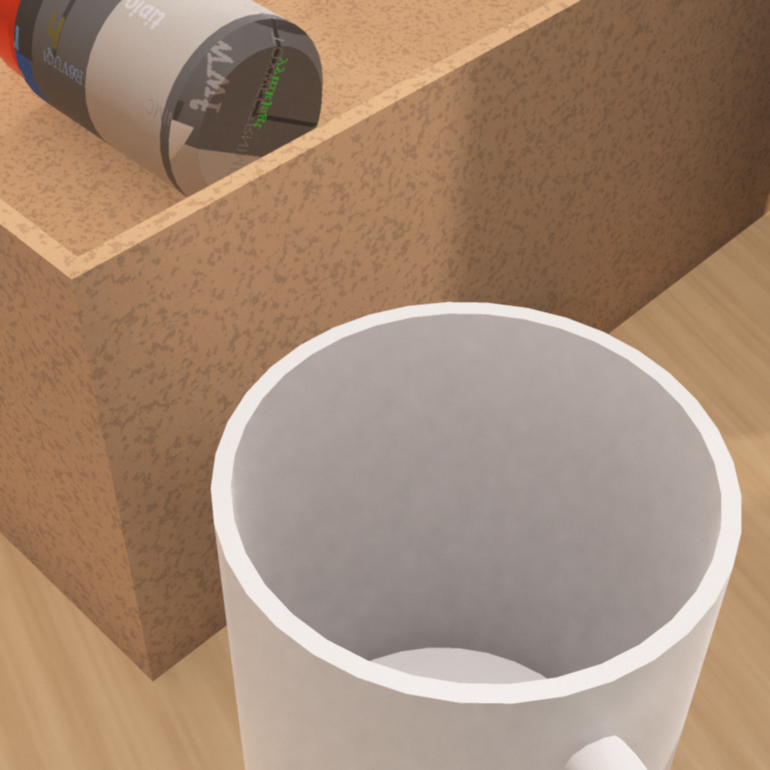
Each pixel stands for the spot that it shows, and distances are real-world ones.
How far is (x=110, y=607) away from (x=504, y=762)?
0.135 meters

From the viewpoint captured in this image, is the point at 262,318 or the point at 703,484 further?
the point at 262,318

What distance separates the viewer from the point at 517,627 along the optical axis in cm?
29.7

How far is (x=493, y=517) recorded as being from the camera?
0.275m

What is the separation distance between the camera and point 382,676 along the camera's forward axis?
0.183 metres

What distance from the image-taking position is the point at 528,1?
52.6cm

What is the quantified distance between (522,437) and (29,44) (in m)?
0.249

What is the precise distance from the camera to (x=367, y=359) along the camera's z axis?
23.9cm

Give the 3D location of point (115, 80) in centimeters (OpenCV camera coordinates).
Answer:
(-8.1, -9.1, 40.1)

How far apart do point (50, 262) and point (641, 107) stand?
17.1 cm

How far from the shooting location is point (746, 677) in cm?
30.9

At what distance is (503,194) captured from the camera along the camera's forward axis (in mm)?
309

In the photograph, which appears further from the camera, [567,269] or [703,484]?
[567,269]

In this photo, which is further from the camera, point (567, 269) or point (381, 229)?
point (567, 269)

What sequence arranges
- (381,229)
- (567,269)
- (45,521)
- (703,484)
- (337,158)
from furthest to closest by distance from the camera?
(567,269) > (45,521) > (381,229) > (337,158) > (703,484)

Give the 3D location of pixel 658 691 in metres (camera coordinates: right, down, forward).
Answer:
(0.040, 0.045, 0.195)

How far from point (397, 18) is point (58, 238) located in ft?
0.571

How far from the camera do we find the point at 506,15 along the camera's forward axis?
1.698ft

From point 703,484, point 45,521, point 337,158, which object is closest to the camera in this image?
point 703,484

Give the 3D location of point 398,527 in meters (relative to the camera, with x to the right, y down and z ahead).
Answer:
(0.003, 0.029, 0.276)

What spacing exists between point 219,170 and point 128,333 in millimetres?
174

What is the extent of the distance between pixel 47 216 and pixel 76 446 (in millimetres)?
181

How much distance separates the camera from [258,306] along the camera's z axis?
0.263 meters
